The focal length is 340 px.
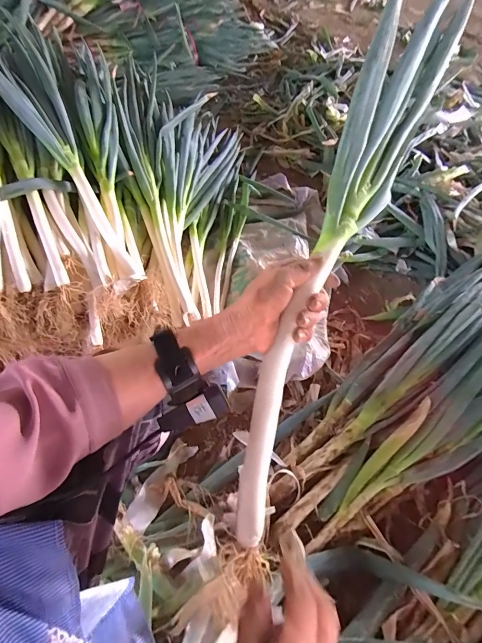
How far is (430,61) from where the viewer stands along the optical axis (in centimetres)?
44.9

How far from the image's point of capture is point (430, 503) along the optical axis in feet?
2.419

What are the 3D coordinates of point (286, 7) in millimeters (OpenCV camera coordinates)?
(280, -1964, 1973)

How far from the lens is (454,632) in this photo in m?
0.607

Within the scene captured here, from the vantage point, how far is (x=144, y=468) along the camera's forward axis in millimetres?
689

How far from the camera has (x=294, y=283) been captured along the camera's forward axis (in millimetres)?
348

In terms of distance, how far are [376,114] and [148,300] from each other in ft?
1.883

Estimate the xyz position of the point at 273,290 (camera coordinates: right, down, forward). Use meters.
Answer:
(0.031, -0.033, 0.331)

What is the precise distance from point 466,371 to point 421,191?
69.2 cm

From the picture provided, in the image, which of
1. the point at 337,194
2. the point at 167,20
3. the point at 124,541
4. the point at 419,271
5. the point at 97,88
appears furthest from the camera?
the point at 167,20

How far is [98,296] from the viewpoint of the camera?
68.6 cm

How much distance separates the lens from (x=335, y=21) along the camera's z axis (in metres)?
1.989

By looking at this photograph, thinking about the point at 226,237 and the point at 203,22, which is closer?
the point at 226,237

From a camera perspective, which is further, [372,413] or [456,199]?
[456,199]

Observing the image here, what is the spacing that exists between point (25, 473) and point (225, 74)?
177.1 centimetres

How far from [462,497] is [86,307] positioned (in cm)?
84.9

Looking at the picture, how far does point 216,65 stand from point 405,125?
140.3cm

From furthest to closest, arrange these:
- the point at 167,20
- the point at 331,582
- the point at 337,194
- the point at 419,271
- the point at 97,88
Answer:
the point at 167,20
the point at 419,271
the point at 97,88
the point at 331,582
the point at 337,194

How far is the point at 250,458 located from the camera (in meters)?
0.353

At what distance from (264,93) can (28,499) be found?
170.5cm

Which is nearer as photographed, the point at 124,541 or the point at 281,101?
the point at 124,541

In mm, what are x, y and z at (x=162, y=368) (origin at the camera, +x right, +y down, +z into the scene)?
(-76, 43, 319)

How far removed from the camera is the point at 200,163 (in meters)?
1.070
